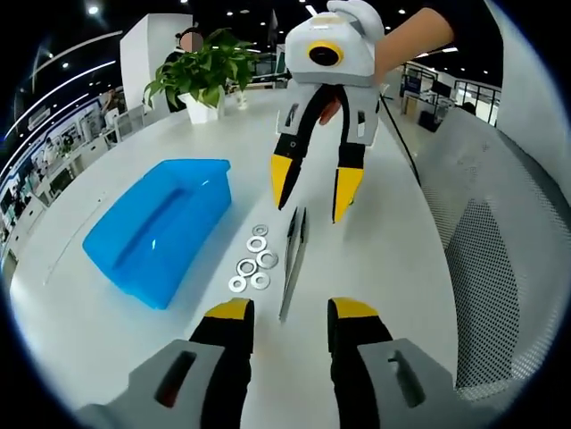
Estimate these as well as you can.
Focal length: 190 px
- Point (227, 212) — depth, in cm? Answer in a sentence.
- Point (227, 212) sits 21.2 cm from the camera.
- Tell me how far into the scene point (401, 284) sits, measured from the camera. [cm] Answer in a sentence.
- From where the picture was taken, point (401, 284) is about 13.8 cm away.
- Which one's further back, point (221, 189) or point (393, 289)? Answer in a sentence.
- Of point (221, 189) and point (393, 289), the more distant from the viewpoint is point (221, 189).
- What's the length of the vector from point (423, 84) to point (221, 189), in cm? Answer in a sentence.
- The straight-line distance between point (423, 84) and point (221, 189) is 641.8 cm.
